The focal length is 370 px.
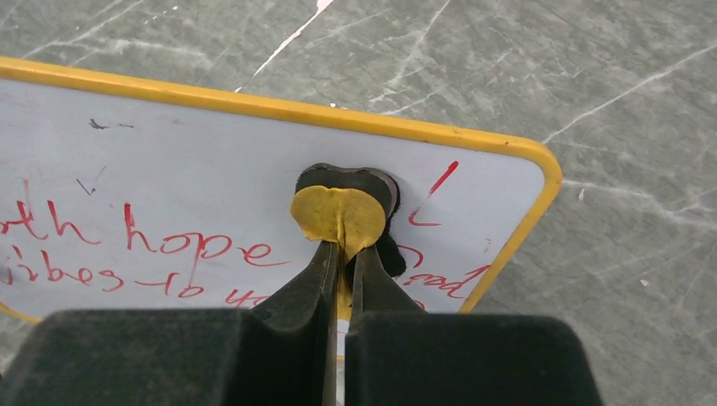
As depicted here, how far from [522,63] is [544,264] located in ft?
0.519

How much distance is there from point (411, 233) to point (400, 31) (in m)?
0.212

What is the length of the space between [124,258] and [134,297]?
3.4 cm

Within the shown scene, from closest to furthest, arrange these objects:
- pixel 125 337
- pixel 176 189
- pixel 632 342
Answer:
pixel 125 337, pixel 176 189, pixel 632 342

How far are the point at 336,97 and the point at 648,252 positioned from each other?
26.7 cm

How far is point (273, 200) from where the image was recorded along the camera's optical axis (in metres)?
0.156

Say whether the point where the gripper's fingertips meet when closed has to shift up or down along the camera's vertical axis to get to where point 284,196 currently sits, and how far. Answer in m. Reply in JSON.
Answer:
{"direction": "up", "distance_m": 0.021}

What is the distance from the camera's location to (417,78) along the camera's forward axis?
299mm

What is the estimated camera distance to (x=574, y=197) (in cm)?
27.8

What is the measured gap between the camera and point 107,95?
131mm

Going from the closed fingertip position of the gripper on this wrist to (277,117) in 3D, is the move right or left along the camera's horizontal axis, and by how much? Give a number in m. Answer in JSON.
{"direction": "left", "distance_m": 0.026}

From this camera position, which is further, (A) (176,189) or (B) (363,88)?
(B) (363,88)

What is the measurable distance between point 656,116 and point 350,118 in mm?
274

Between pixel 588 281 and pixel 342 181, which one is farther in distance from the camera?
pixel 588 281

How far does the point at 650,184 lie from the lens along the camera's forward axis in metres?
0.273

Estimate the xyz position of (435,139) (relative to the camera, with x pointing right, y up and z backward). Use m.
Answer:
(0.025, 0.022, -0.132)

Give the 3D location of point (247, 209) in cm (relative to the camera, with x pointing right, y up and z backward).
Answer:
(-5.2, -0.3, -16.0)

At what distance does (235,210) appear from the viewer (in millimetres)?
161

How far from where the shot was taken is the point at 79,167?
0.499 feet

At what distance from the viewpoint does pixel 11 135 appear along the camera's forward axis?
144mm

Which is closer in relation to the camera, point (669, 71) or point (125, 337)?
point (125, 337)

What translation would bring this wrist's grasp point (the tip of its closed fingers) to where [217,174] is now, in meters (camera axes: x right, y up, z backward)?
(-0.055, 0.030, -0.001)

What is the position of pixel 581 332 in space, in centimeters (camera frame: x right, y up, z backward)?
(15.9, -9.7, -26.8)

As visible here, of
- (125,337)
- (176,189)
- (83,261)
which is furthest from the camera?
(83,261)

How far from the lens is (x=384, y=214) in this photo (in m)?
0.131

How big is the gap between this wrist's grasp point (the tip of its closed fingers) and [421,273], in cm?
4.6

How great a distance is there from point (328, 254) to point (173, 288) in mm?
128
